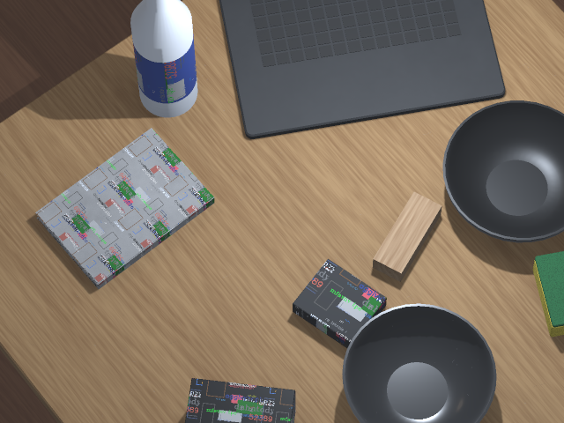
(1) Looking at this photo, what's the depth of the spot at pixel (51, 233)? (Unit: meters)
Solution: 3.13 m
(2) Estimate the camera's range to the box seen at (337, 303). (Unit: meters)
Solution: 3.06 m
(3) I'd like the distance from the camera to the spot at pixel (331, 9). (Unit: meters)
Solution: 3.25 m
